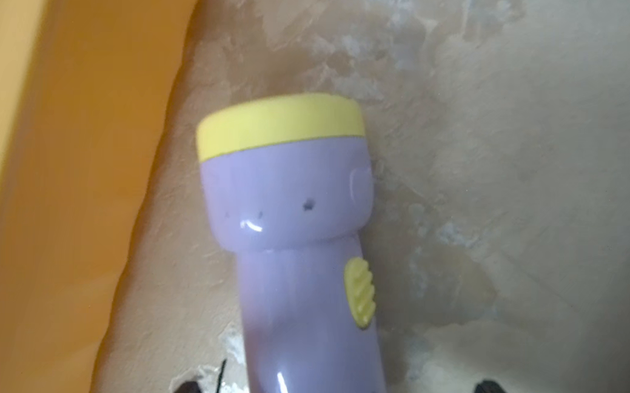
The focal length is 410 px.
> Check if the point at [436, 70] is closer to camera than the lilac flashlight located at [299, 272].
no
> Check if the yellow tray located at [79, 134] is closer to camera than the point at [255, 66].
yes
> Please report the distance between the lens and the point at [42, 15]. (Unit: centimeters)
about 8.2 centimeters
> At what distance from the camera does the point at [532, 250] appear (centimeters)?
about 11.9 centimeters
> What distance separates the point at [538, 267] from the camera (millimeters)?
about 119 millimeters
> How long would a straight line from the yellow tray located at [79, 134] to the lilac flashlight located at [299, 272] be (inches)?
about 2.5 inches
